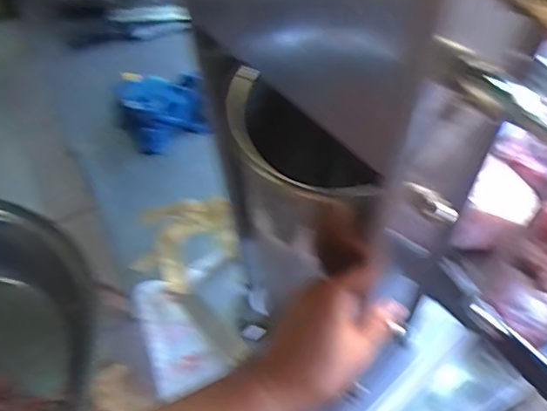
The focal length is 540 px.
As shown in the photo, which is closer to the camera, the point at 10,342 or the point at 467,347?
the point at 467,347

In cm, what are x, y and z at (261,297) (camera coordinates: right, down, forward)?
(-1.5, 12.1, 72.0)

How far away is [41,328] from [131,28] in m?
0.600

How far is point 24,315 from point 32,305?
0.022m

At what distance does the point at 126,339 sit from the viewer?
53.84 inches

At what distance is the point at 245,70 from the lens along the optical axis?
40.9cm

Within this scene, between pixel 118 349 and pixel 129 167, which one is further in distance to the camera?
pixel 118 349

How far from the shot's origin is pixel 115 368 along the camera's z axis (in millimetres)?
981

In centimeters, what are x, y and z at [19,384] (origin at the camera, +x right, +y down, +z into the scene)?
(-45.1, 31.7, 99.4)

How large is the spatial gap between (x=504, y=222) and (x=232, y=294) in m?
0.373

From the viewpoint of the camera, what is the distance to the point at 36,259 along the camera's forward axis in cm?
107.8

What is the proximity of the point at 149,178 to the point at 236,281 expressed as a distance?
0.930ft

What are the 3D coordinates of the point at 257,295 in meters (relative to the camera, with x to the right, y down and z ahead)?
(-0.021, 0.119, 0.724)

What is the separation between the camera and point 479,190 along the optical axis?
3.475ft

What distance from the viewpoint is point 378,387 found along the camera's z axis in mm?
674

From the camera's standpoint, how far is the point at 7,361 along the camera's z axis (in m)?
1.042

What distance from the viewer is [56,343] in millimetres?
1064

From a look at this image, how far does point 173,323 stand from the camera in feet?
2.449

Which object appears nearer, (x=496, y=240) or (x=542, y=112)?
(x=496, y=240)

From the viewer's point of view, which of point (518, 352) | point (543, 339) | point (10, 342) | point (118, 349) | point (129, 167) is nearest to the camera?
point (518, 352)

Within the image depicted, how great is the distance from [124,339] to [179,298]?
27.00 inches

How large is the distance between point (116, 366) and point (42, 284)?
24.1 centimetres

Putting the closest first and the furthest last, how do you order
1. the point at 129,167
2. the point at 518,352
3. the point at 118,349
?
1. the point at 518,352
2. the point at 129,167
3. the point at 118,349
